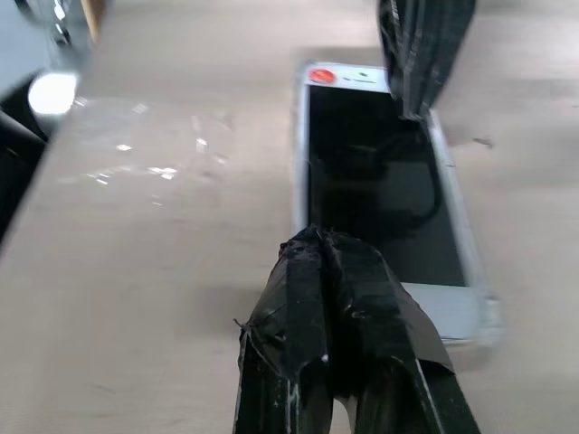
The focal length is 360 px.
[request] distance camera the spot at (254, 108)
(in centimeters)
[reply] 15.1 cm
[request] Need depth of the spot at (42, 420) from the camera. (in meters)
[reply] 0.092 m
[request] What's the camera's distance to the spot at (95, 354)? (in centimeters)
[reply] 10.0 cm
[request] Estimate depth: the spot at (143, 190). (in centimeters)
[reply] 13.0 cm
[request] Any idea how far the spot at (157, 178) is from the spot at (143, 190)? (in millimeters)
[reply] 7 mm
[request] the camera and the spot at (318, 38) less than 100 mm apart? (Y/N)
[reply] N
